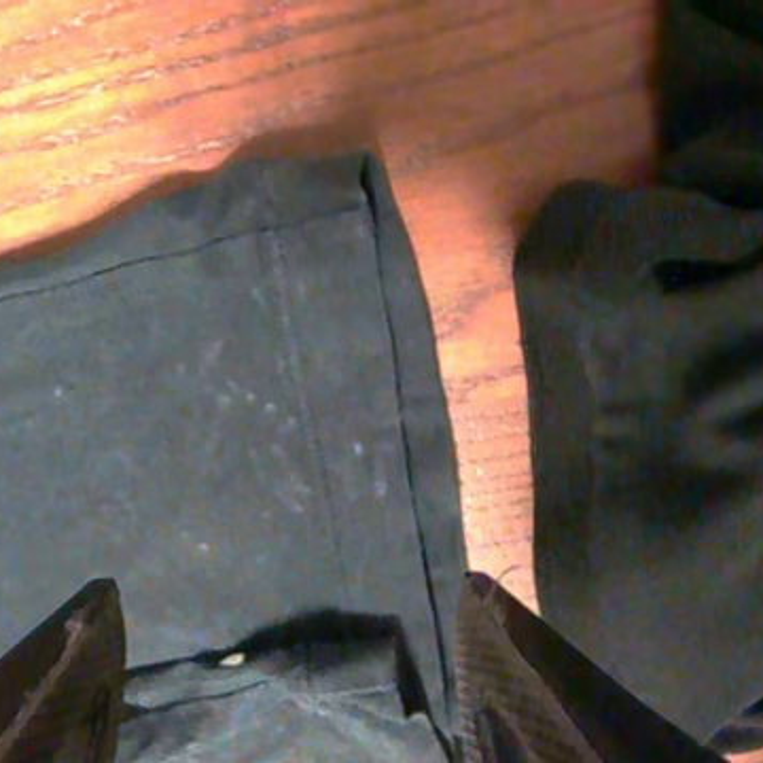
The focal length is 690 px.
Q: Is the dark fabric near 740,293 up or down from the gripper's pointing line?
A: Up.
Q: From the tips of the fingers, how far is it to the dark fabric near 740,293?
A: 9.6 centimetres.
